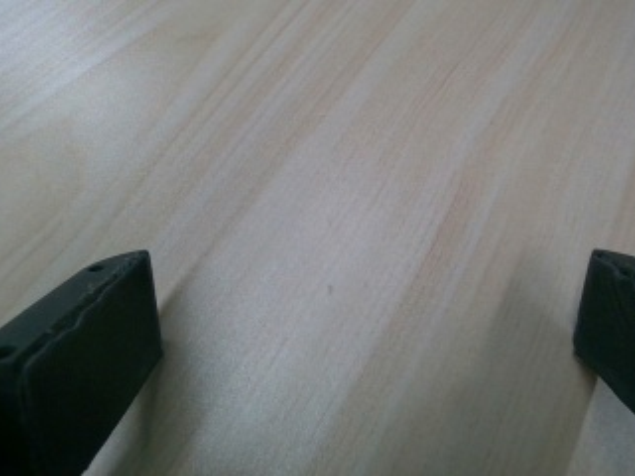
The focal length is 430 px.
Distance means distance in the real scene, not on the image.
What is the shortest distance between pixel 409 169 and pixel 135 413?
90 mm

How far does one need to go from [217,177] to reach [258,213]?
0.65 inches

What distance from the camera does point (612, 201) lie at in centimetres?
11.4

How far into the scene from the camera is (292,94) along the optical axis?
13.2 centimetres

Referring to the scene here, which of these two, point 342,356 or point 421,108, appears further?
point 421,108

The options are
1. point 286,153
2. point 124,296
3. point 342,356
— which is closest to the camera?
point 124,296

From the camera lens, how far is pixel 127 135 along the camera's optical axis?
12.5 cm

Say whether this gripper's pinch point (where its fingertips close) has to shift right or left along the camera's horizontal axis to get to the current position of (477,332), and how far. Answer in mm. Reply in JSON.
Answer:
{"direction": "right", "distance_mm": 26}

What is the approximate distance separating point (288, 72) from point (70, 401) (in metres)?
0.109

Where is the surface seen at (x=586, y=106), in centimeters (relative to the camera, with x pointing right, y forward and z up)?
(8.2, 12.9, 4.0)

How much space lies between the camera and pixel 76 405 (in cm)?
6.4

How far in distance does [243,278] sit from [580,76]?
122mm

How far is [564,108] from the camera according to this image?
0.128m

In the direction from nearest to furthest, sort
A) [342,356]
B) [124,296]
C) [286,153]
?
[124,296], [342,356], [286,153]

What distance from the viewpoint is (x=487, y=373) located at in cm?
9.5

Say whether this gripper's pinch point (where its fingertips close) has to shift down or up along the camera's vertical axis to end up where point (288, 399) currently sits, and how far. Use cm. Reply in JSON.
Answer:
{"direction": "down", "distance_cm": 2.7}

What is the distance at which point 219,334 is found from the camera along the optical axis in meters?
0.099

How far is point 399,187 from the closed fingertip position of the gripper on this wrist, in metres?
0.024

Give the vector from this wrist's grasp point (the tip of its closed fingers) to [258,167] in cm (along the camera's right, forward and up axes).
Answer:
(-2.7, 0.6, 2.7)

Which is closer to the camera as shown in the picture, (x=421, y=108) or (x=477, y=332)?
(x=477, y=332)

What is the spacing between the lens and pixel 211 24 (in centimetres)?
14.6

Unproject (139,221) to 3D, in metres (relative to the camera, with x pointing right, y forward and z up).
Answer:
(-0.046, 0.112, 0.004)

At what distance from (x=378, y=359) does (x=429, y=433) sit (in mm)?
18

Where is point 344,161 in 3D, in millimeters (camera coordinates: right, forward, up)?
(7, 120, 21)

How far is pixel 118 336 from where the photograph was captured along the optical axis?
7.4 centimetres

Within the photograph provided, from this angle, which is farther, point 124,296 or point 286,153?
point 286,153
